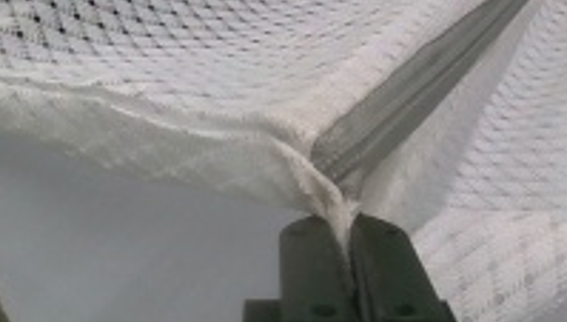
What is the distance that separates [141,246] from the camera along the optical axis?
0.21 m

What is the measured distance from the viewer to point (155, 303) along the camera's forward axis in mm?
198

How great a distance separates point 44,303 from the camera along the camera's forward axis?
19.3 cm

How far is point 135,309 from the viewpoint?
19.6cm

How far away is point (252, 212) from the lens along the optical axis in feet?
0.76

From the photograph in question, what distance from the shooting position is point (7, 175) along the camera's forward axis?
22.9 centimetres

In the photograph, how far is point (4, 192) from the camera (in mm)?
223

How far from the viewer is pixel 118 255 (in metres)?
0.21
